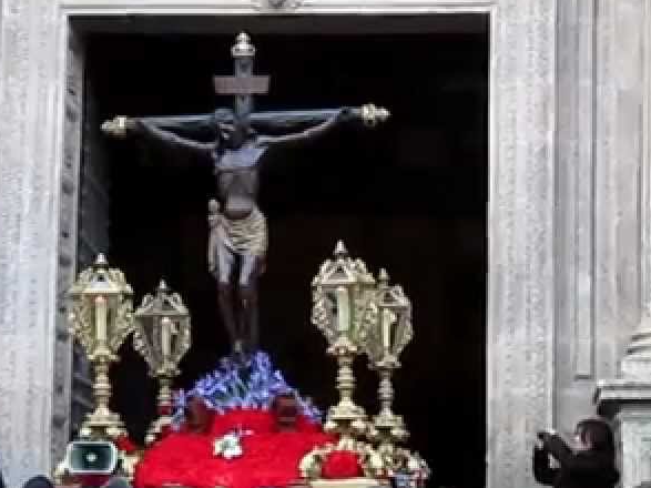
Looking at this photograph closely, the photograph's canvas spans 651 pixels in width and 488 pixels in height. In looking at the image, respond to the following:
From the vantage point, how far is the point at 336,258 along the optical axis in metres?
17.9

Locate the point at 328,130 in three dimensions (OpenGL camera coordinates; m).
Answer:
(0.03, 0.91, -18.43)

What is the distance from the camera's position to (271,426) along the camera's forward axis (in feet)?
58.3

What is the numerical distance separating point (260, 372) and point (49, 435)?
1.99 m

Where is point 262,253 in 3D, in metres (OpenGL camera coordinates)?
(-0.51, -0.08, -18.45)

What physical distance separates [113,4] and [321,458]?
491 centimetres

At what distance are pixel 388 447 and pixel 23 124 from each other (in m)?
4.38

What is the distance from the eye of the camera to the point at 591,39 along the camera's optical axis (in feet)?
63.6

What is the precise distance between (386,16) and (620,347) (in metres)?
3.50

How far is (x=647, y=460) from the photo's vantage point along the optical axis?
1696 centimetres

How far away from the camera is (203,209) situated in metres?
28.3

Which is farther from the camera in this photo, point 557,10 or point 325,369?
point 325,369

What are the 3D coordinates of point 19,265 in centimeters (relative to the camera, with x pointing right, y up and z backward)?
(-258, -18, -1929)

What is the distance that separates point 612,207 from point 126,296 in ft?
13.6

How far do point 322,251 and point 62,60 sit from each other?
9.37 metres

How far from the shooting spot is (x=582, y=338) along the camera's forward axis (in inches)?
745

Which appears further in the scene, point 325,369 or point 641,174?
point 325,369

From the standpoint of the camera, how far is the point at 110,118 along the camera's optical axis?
2234 cm

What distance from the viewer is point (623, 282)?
1883 centimetres

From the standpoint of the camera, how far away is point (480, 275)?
28.2m
